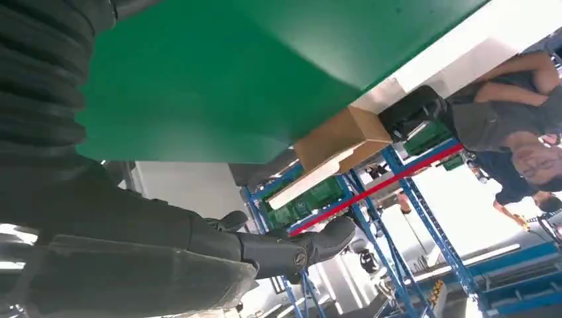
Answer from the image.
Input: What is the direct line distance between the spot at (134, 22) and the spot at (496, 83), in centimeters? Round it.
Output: approximately 167 cm
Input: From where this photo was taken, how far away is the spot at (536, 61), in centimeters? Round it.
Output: approximately 132 cm
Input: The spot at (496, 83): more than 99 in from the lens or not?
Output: no
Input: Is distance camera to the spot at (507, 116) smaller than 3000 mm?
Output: yes
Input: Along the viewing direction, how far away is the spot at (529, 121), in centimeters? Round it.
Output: approximately 136 cm
